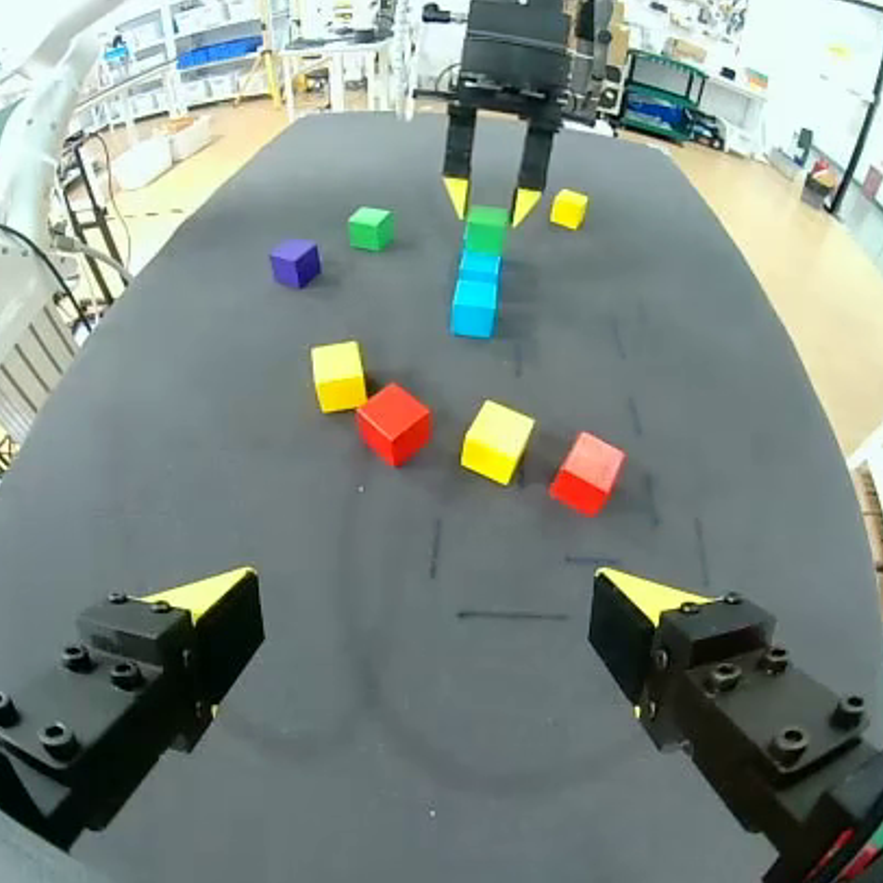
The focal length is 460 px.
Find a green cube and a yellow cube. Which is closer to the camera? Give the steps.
Green cube: pixel (372, 225), depth ≈ 38.2 cm
Yellow cube: pixel (499, 436), depth ≈ 24.7 cm
Depths: 24.7 < 38.2
Answer: yellow cube
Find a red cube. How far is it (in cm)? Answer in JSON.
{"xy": [586, 479], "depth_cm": 23.3}
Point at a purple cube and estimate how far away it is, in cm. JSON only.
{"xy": [294, 262], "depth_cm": 34.4}
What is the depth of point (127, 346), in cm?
32.2
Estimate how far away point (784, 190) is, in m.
2.874
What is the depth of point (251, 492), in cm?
25.2
